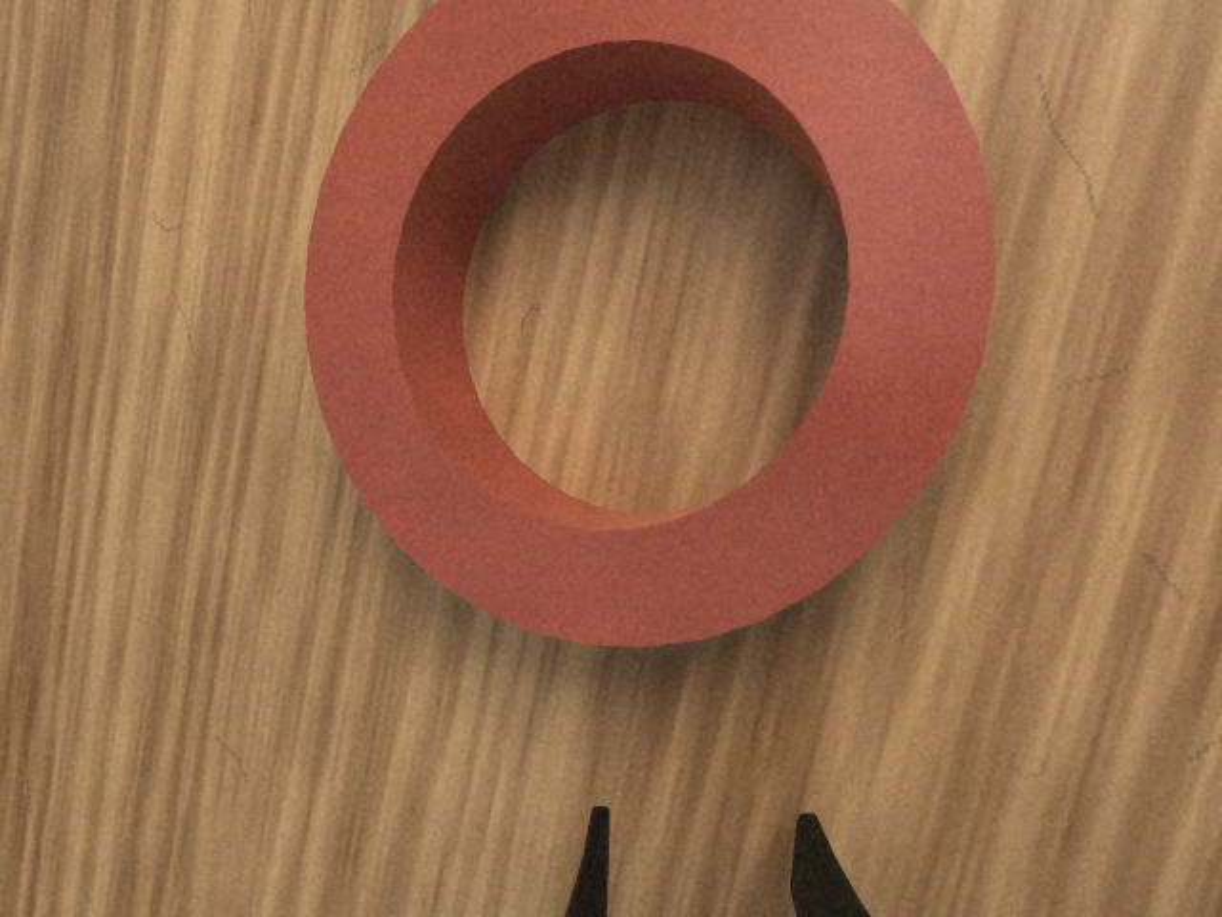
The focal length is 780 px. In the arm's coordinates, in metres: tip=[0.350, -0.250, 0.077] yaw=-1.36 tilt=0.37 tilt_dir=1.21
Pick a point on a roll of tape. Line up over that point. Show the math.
Roll of tape: at (436, 209)
Spot straight below the gripper: (712, 820)
Gap right in the image ~ -0.051 m
Gap up in the image ~ 0.111 m
Image right, in the arm's axes = (cos(yaw), sin(yaw)) = (cos(-1.36), sin(-1.36)) = (0.209, -0.978)
Image up, in the arm's axes = (-sin(yaw), cos(yaw)) = (0.978, 0.209)
Move = gap right * image right + gap up * image up = -0.051 * (0.209, -0.978) + 0.111 * (0.978, 0.209) = (0.098, 0.073) m
Target = tip + move = (0.350, -0.250) + (0.098, 0.073) = (0.448, -0.177) m
Distance to move = sqrt(0.098**2 + 0.073**2) = 0.122 m
Lined up already (within 0.02 m)? 0.122 >= 0.02, so no
